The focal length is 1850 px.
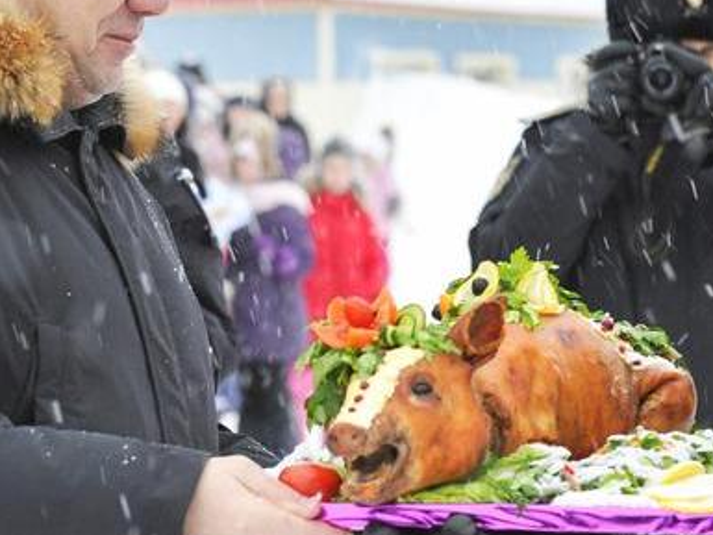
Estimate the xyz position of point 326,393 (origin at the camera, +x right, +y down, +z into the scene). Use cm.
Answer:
(-4, 17, 250)

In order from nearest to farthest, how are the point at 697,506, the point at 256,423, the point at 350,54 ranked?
the point at 697,506 → the point at 256,423 → the point at 350,54

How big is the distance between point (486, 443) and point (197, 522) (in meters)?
0.39

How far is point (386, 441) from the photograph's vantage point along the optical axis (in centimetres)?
232

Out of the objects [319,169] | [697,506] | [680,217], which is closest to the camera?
[697,506]

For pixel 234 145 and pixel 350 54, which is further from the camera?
pixel 350 54

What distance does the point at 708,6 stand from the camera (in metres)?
4.57

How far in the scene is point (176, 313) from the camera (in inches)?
110

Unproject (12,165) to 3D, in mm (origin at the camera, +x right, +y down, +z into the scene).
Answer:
(-483, -143, 2604)

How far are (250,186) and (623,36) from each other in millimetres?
5466

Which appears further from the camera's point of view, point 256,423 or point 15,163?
point 256,423

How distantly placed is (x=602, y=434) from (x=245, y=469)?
1.87ft

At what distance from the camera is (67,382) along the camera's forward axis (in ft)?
8.28

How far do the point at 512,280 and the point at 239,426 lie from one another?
6.55m

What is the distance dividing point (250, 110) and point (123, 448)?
9.15 m

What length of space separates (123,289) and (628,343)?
785 millimetres

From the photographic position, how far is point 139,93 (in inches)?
122

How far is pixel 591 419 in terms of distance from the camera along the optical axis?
8.59 ft

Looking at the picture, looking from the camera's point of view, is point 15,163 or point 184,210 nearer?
point 15,163

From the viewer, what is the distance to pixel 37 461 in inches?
90.9

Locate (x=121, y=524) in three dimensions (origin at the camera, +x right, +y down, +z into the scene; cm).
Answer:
(-29, 32, 231)

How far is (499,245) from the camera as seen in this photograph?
177 inches

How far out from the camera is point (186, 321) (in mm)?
2830
